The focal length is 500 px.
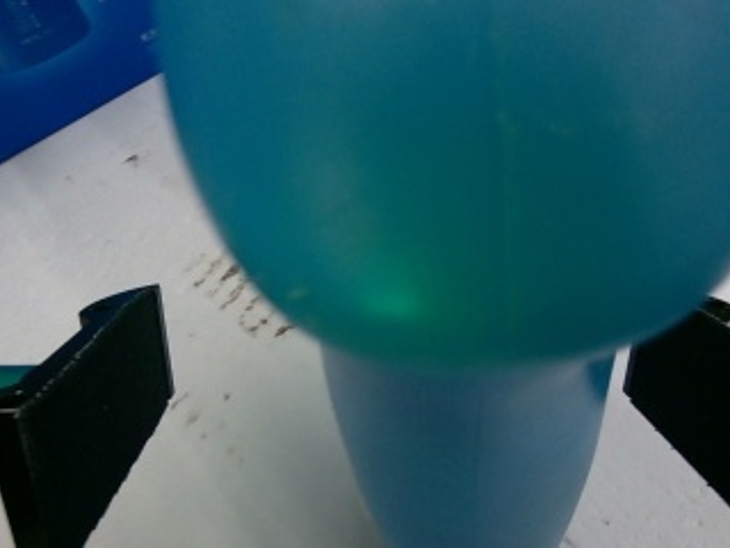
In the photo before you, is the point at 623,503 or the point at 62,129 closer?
the point at 623,503

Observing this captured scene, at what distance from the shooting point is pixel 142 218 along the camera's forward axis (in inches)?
10.70

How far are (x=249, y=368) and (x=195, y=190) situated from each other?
0.129m

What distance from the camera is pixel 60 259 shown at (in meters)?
0.261

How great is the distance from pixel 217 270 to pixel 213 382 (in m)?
0.061

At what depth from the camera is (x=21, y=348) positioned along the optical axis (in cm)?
22.4

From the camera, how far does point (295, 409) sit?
0.186 m

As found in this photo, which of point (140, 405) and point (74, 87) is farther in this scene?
point (74, 87)

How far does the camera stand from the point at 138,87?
37.3 cm

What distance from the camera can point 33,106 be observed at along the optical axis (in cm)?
32.9

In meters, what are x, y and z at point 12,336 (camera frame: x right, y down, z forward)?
(-0.170, 0.030, 0.230)

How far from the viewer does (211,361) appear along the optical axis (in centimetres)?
20.5

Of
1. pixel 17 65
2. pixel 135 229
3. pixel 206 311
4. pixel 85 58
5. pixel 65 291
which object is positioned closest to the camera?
pixel 206 311

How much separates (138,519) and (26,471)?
0.429 ft

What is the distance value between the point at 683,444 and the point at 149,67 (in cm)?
40.9

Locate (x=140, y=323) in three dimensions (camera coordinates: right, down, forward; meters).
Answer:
(-0.040, 0.009, 0.086)

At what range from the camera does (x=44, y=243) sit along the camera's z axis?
10.66 inches
